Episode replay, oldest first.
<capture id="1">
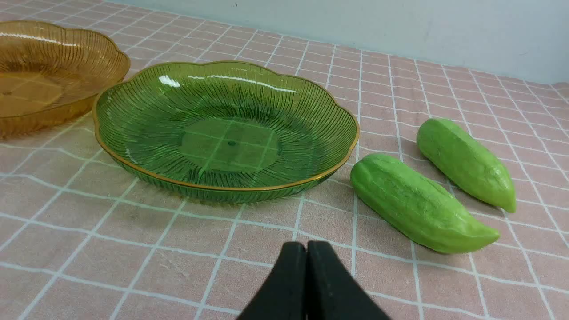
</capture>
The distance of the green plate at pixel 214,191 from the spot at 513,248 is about 25.9 cm.
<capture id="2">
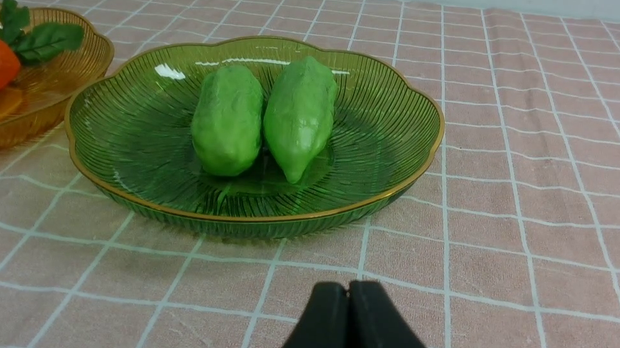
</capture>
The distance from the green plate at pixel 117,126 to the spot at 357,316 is 35.1 cm.
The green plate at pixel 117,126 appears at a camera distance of 41.4 cm.
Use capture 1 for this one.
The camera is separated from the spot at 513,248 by 35.0 cm.
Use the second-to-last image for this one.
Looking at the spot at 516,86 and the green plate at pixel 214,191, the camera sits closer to the green plate at pixel 214,191.
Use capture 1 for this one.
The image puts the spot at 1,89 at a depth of 44.3 cm.
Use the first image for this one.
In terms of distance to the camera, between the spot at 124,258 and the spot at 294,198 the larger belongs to the spot at 294,198.
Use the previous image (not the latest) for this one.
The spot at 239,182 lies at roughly 36.7 cm from the camera.
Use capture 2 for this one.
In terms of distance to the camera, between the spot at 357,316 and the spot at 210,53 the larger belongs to the spot at 210,53.
